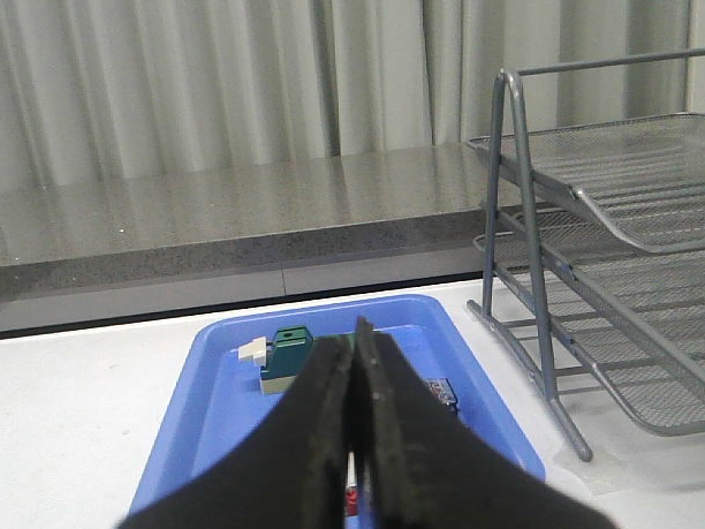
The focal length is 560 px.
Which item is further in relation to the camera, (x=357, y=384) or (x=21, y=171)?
(x=21, y=171)

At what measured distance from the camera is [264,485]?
0.067 metres

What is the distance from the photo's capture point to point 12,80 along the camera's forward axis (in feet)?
3.950

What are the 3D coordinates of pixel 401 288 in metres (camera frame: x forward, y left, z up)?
(0.759, -0.066, -0.032)

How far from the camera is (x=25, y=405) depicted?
568 mm

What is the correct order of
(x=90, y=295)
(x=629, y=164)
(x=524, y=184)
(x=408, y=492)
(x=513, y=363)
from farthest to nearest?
(x=90, y=295)
(x=629, y=164)
(x=513, y=363)
(x=524, y=184)
(x=408, y=492)

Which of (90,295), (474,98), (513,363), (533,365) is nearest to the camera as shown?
(533,365)

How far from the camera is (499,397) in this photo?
0.441 m

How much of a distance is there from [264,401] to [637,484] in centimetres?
30.3

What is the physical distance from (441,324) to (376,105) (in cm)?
83.5

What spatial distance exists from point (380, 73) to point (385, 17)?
114 mm

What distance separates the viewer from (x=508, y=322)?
0.593 metres

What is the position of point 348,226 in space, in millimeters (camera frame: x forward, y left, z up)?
(716, 5, 48)

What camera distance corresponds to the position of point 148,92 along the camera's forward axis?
125.0 centimetres

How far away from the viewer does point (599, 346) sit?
1.727 feet

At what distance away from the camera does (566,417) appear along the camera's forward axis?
434 mm

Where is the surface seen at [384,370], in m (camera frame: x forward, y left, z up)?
(0.097, -0.005, -0.018)

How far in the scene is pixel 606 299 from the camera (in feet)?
1.163

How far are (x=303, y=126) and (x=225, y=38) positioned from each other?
25.0cm

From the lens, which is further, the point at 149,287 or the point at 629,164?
the point at 149,287

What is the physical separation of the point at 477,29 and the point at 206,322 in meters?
0.925

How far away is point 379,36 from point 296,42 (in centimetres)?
18.2

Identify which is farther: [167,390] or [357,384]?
[167,390]
